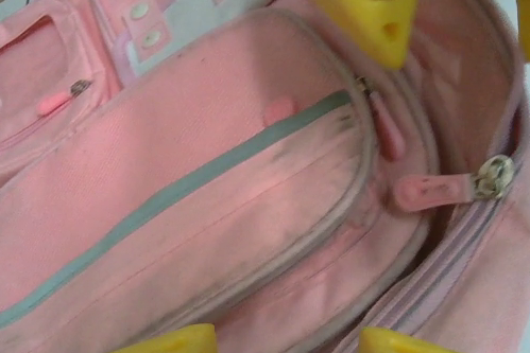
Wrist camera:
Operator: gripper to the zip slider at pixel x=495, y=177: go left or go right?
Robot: right
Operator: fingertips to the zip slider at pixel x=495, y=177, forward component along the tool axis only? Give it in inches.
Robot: 2.1 inches
